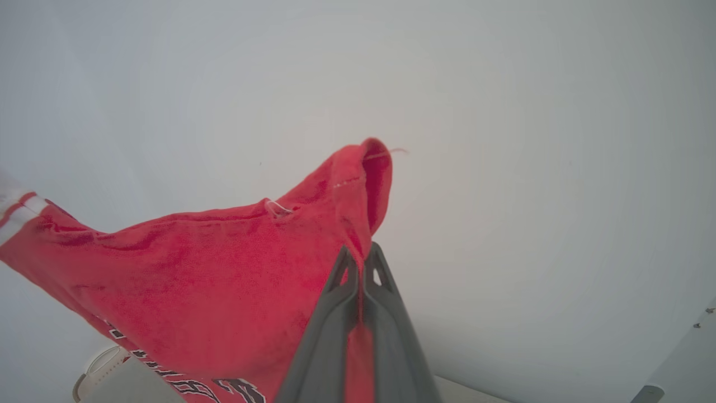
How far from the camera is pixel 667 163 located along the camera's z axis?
27.8 cm
